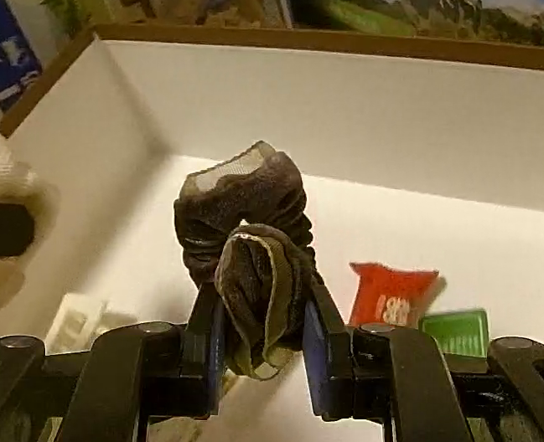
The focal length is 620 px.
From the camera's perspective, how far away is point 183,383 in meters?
0.09

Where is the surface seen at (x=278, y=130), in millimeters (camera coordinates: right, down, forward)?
(4, -56, 384)

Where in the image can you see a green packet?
[456, 328]

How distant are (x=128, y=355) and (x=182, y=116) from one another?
341 millimetres

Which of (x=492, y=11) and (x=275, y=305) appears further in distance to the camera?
(x=492, y=11)

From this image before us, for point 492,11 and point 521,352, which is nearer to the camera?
point 521,352

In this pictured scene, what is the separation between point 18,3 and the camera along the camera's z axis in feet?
1.20

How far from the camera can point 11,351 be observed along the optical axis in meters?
0.09

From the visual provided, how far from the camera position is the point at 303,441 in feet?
0.99

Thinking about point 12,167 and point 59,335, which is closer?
point 12,167

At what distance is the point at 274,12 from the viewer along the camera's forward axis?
0.46 metres

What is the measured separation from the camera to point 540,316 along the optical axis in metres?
0.31

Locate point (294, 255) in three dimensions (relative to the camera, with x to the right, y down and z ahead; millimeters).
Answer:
(5, 7, 128)

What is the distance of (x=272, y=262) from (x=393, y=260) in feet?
0.78

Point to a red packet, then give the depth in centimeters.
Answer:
(391, 295), 31.5 centimeters

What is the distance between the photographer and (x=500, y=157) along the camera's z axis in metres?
0.32

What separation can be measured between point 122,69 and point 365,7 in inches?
7.18

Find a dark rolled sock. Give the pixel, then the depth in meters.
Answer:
(251, 241), 0.127 meters

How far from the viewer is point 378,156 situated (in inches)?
14.43

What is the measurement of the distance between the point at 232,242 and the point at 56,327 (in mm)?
257
